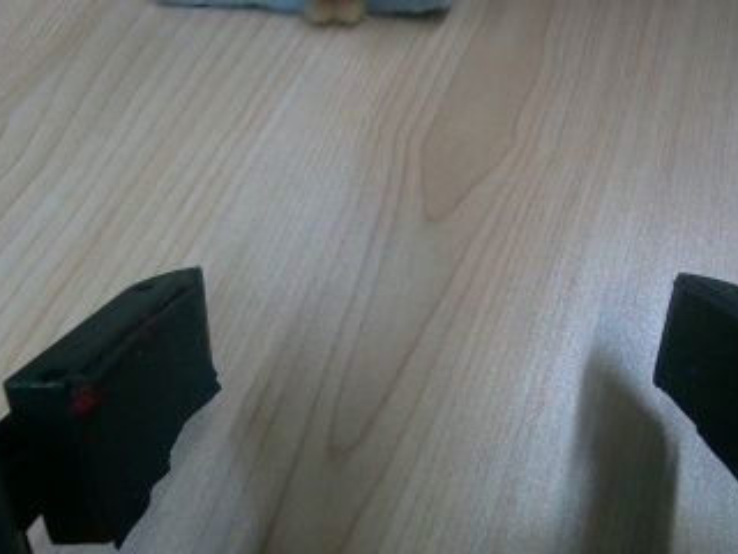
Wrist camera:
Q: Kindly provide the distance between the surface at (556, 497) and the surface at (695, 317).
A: 42 millimeters
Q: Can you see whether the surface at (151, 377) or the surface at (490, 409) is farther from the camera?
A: the surface at (490, 409)
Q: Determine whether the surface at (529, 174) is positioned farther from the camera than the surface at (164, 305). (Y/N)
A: Y
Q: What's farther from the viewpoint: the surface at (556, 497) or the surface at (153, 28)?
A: the surface at (153, 28)
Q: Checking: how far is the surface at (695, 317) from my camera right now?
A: 80 millimeters
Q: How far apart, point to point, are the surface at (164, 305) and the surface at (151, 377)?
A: 11 millimeters
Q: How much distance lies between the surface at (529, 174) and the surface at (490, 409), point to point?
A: 62 millimeters
